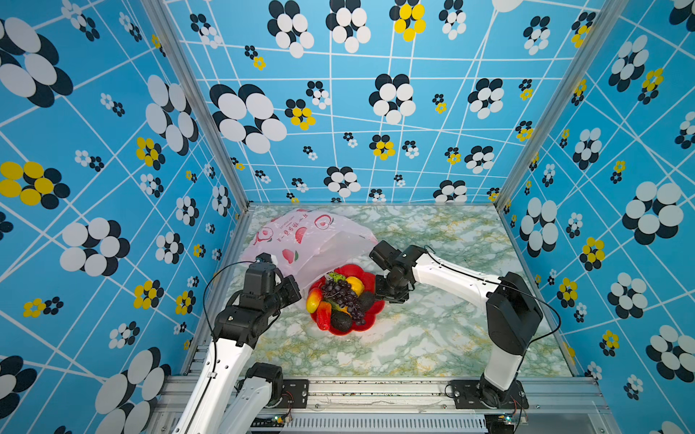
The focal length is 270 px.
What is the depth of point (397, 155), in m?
1.09
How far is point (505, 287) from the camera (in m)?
0.52
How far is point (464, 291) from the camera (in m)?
0.53
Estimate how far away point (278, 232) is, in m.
0.92
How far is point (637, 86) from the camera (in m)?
0.66
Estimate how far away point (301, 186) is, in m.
1.21
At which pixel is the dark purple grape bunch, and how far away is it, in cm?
(340, 290), 84.9 cm
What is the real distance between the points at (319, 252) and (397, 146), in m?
0.52
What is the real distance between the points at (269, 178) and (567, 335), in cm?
125.6
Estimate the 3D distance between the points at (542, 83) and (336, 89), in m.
0.67
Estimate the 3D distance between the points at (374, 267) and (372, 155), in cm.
45.0
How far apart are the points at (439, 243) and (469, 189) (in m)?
0.31
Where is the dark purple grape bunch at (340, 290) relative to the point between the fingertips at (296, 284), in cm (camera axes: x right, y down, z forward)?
12.2, 3.8, 8.1
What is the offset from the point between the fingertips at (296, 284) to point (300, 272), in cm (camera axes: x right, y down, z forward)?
-0.8, -1.6, 10.4
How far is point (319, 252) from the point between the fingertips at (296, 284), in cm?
15.6
